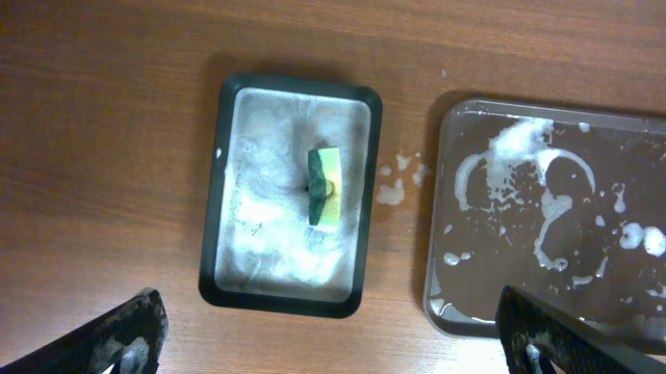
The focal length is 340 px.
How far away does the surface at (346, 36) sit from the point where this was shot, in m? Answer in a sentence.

The range from the camera to the surface at (346, 36) is 0.434 m.

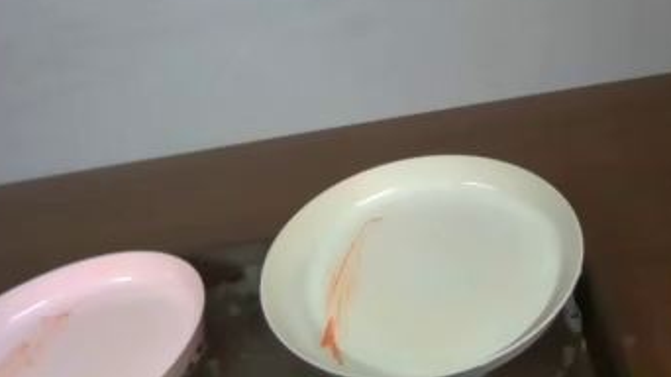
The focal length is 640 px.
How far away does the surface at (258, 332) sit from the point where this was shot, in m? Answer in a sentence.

The range from the camera to the surface at (258, 332) is 0.386 m.

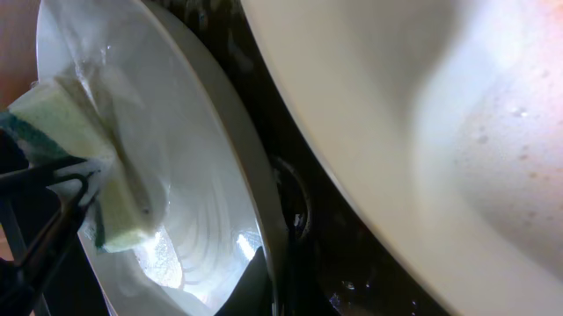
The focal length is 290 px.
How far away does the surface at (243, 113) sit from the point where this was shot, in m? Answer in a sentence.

The range from the camera to the surface at (243, 113) is 0.094 m.

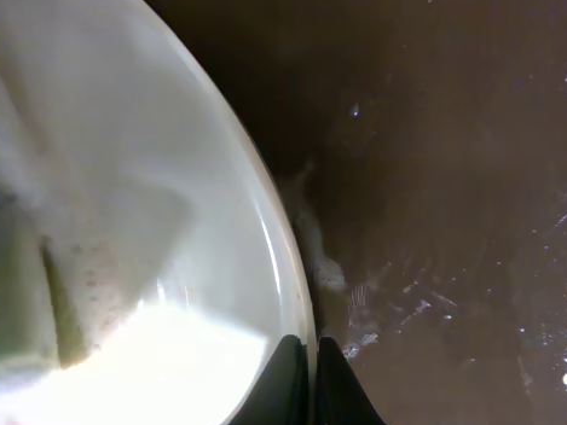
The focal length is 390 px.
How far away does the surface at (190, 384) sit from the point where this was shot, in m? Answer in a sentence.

The range from the camera to the surface at (190, 384) is 0.113 m.

